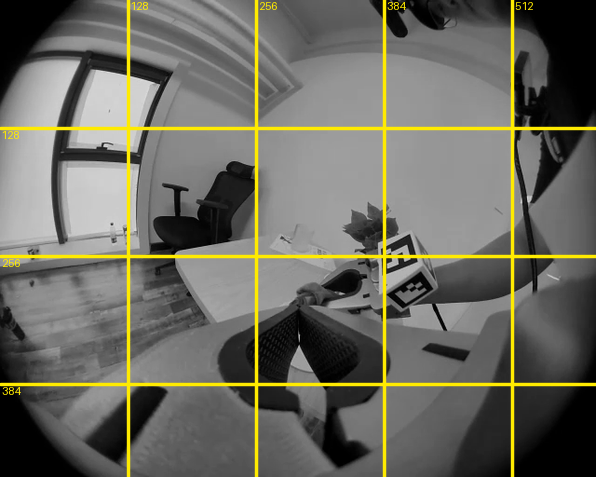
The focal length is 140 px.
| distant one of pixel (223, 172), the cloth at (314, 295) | pixel (223, 172) |
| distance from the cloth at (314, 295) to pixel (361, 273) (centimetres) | 9 |
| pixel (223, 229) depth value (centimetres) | 117 |
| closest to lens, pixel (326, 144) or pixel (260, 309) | pixel (260, 309) |
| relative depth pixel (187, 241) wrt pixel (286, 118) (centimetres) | -35 |
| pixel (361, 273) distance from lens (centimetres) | 23 |
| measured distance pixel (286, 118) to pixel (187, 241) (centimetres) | 142 |
